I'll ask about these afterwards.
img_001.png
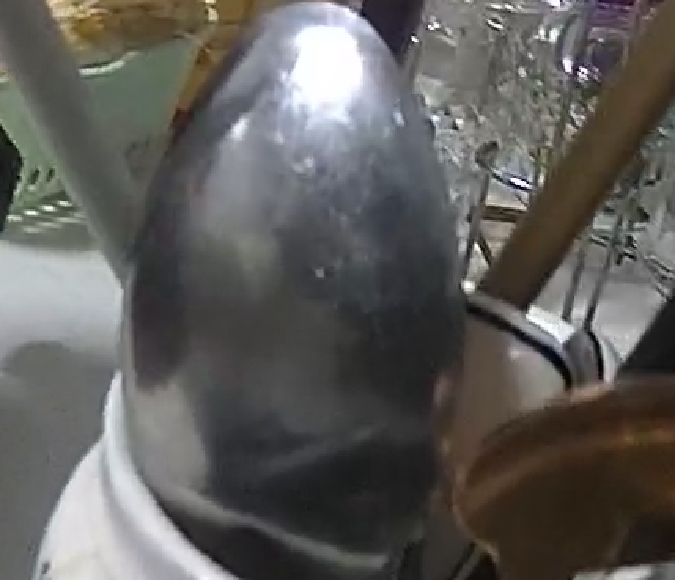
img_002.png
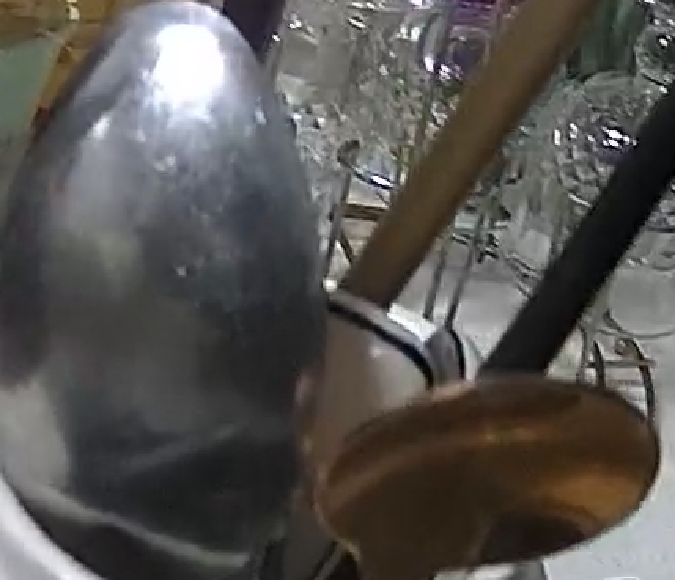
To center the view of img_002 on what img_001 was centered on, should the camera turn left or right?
left
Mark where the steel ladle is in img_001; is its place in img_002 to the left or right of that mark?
left
